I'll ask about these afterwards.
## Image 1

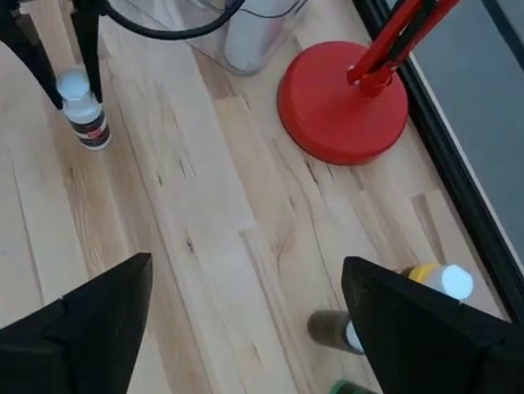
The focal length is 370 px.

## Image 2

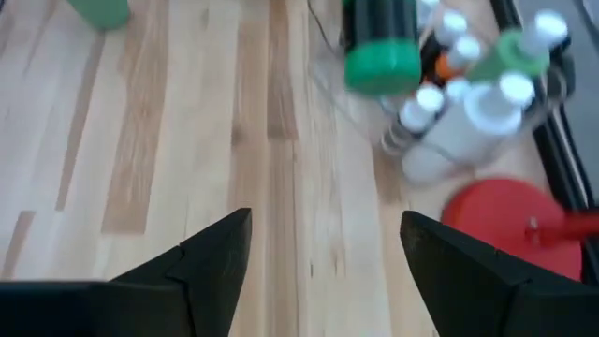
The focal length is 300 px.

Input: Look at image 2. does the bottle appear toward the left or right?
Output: right
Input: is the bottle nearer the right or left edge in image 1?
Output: left
